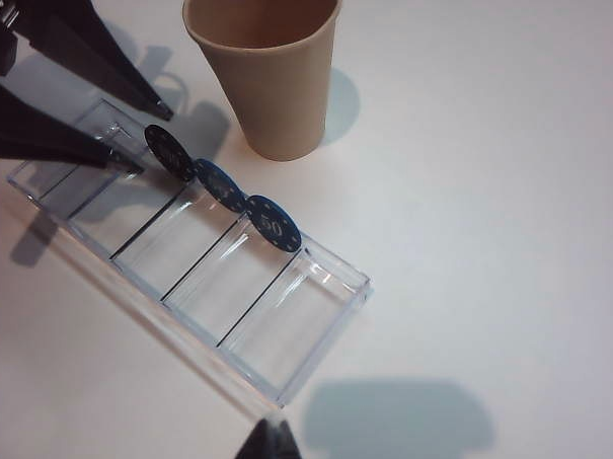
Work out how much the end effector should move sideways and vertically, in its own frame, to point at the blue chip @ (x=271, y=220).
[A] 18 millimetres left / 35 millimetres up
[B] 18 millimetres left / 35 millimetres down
[B]

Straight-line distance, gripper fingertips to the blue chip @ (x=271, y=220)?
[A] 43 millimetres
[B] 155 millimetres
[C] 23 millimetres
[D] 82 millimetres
[B]

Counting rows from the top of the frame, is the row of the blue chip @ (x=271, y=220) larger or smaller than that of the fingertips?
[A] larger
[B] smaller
[B]

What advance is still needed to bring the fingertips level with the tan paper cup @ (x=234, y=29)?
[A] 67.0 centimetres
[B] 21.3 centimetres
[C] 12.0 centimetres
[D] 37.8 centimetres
[B]

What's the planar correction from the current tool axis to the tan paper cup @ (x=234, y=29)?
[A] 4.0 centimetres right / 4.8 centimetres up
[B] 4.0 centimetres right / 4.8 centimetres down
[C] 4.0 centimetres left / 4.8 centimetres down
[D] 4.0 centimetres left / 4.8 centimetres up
[D]

